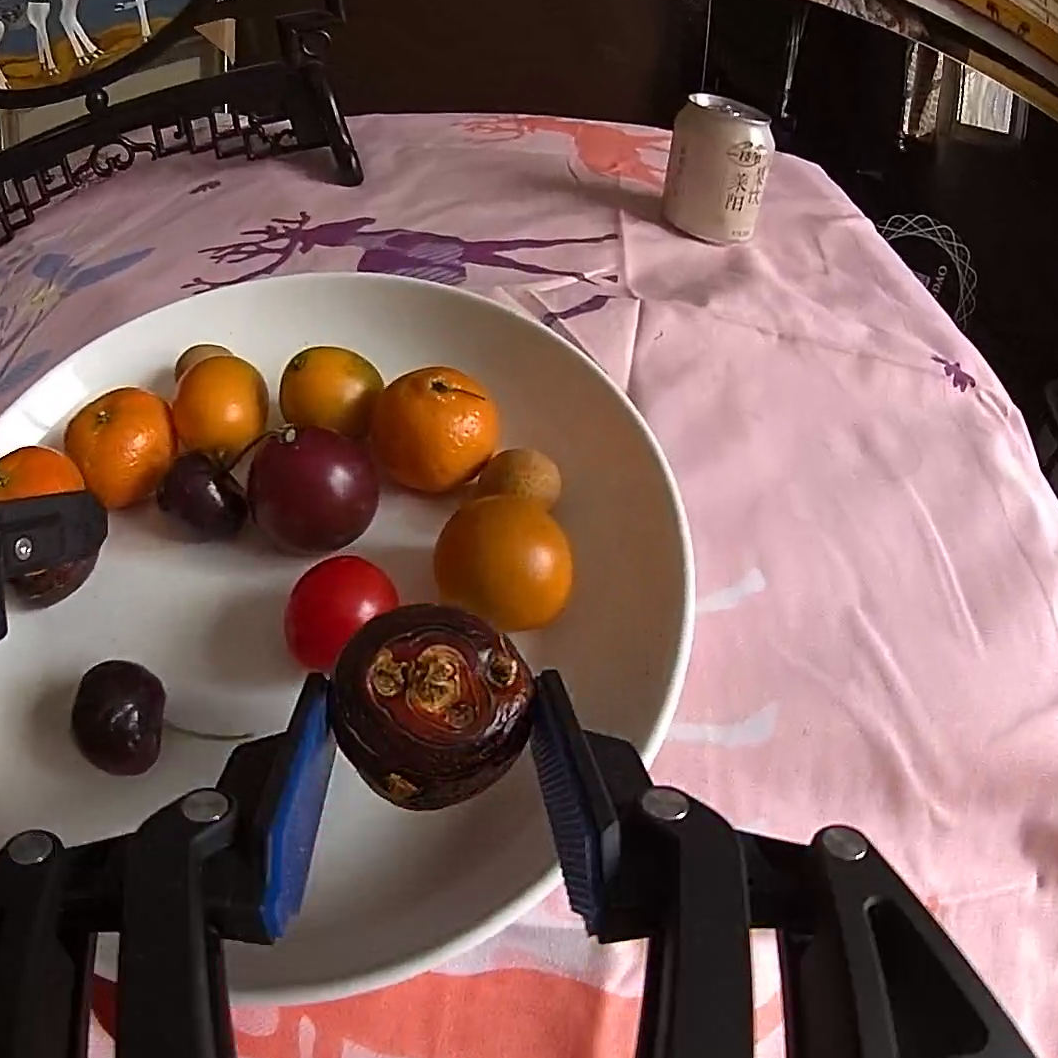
How wide is the dark brown fruit at (434,722) from the gripper's point of view? Round it.
4 cm
Tell me which of the dark brown fruit at (434,722) and the red tomato at (339,609) sits nearer to the lens.
the dark brown fruit
